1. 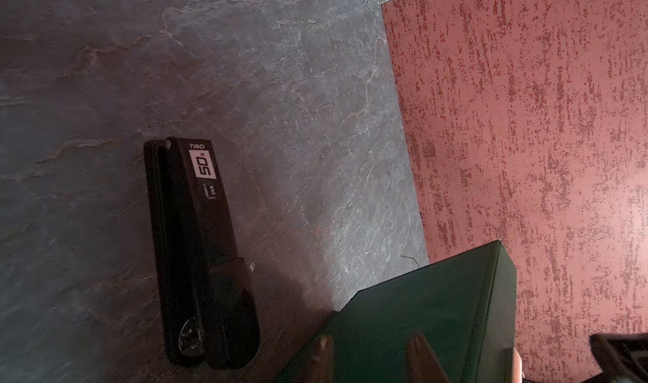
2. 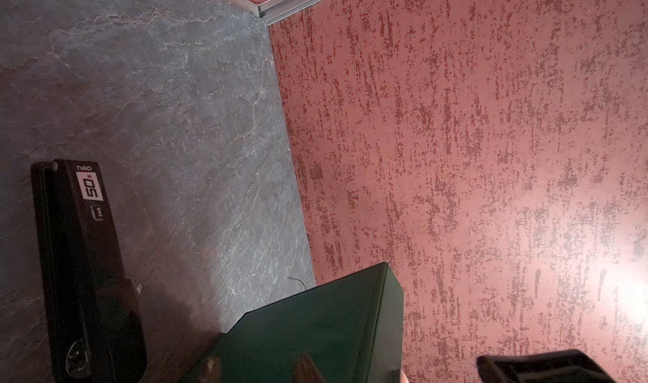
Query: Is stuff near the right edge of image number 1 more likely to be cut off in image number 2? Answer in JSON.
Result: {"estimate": "no"}
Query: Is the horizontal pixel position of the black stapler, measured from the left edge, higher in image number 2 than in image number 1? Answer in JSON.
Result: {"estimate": "no"}
